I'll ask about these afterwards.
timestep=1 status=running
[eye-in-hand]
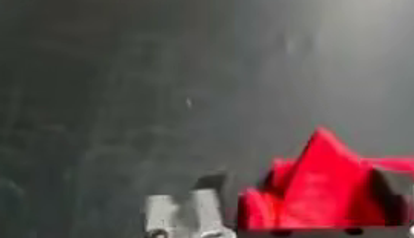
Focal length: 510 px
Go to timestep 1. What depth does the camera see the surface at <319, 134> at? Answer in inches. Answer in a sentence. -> The z-distance from the camera to the surface at <319, 134> is 9.6 inches.
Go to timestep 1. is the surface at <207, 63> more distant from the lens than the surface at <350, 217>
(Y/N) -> Y
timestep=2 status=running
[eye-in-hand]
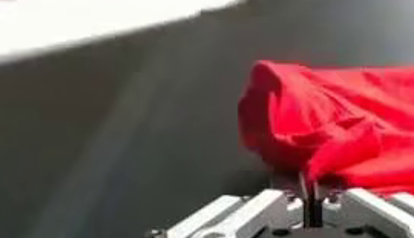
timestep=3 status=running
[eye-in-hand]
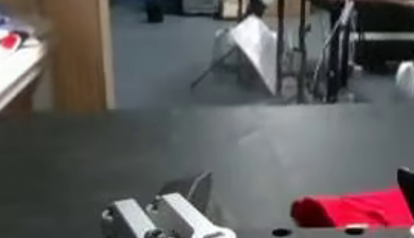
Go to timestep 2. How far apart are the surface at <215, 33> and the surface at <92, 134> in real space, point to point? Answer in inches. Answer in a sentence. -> Between the surface at <215, 33> and the surface at <92, 134>, the distance is 7.4 inches.
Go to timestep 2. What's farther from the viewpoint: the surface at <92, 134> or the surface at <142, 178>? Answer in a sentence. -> Between the surface at <92, 134> and the surface at <142, 178>, the object deeper in the scene is the surface at <92, 134>.
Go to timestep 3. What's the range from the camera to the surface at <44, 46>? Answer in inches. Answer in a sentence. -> The camera is separated from the surface at <44, 46> by 43.3 inches.
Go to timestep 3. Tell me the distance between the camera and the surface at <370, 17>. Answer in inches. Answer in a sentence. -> The depth of the surface at <370, 17> is 157.4 inches.
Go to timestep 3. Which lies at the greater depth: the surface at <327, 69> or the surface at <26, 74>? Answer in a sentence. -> Between the surface at <327, 69> and the surface at <26, 74>, the greater distance from the camera belongs to the surface at <327, 69>.
